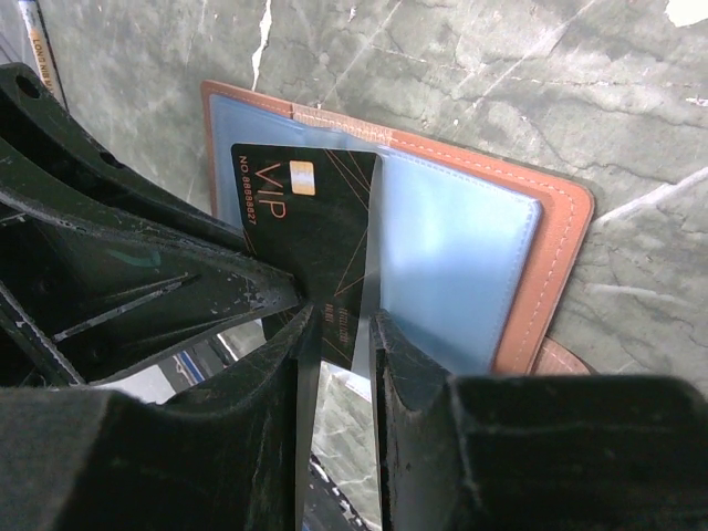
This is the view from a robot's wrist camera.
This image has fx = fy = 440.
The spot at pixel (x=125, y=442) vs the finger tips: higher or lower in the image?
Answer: The spot at pixel (x=125, y=442) is lower in the image.
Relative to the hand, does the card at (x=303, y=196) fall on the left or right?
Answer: Left, judging by the image.
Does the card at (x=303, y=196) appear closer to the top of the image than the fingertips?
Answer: Yes.
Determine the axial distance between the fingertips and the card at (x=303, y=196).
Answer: 1.0 in.
